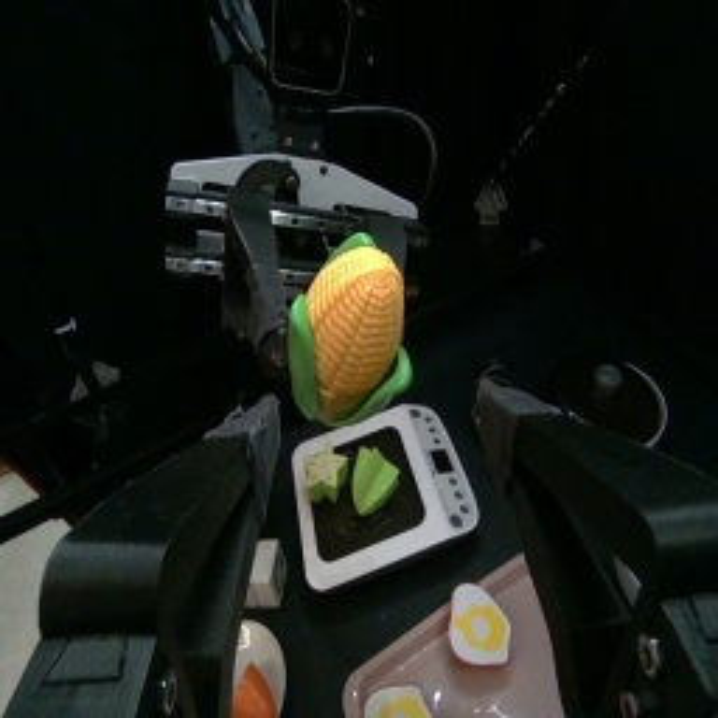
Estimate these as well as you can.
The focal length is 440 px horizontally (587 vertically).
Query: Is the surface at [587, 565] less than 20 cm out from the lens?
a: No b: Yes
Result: b
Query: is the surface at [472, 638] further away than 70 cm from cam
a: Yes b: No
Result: b
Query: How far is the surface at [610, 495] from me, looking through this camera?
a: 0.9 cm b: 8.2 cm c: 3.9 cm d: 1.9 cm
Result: b
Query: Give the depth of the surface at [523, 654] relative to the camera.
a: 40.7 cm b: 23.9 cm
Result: a
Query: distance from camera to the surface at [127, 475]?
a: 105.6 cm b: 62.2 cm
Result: b
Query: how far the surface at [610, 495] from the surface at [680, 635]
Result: 1.9 cm
